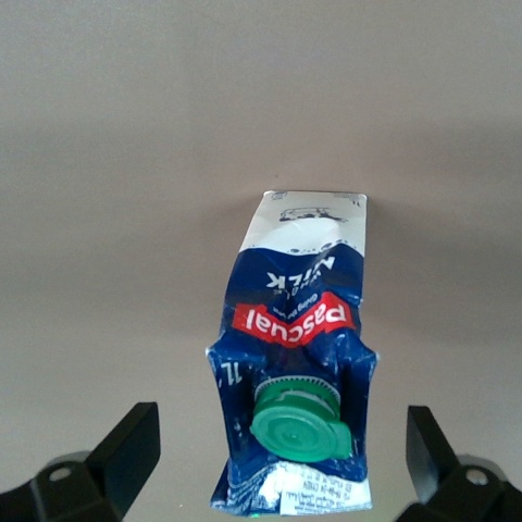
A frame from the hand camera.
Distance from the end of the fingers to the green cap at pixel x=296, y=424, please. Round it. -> The Euclidean distance from the gripper fingertips to the green cap at pixel x=296, y=424 is 3 cm.
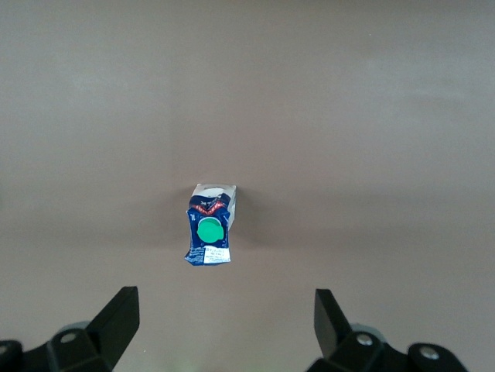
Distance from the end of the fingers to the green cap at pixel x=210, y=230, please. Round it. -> The Euclidean distance from the gripper fingertips to the green cap at pixel x=210, y=230 is 23 cm.
